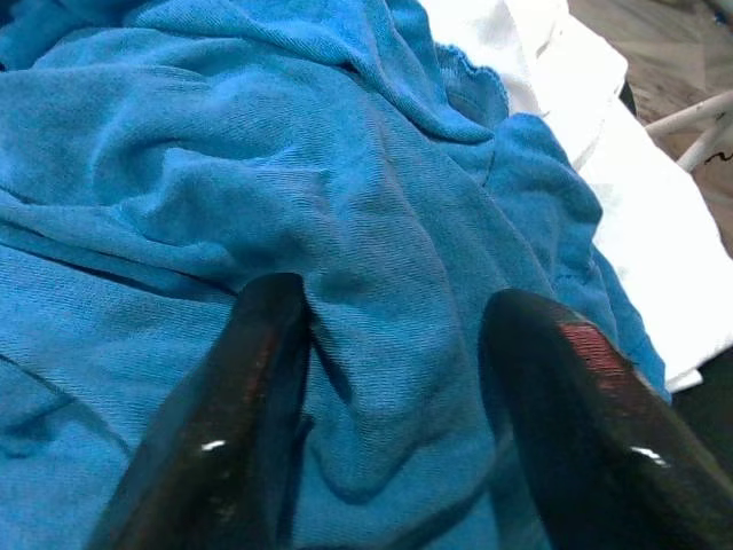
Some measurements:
How far from the camera would you say pixel (219, 414) is in millimetres? No need to be exact. Tell me briefly.
Pixel (219, 414) sits 60 mm from the camera.

If I drew a straight line from pixel (219, 414) to pixel (313, 107), how long would it be in millimetres? No need to be exact. Tell me briefly.
distance from pixel (219, 414) to pixel (313, 107) is roughly 78 mm

Which of pixel (369, 262) and pixel (598, 409) is at the front, depth-wise? Tell me briefly.
Depth-wise, of pixel (369, 262) and pixel (598, 409), the nearer is pixel (598, 409).

distance from camera to pixel (615, 57) in millimetres? No need to be exact. Tell me briefly.
In this image, the depth of pixel (615, 57) is roughly 218 mm.

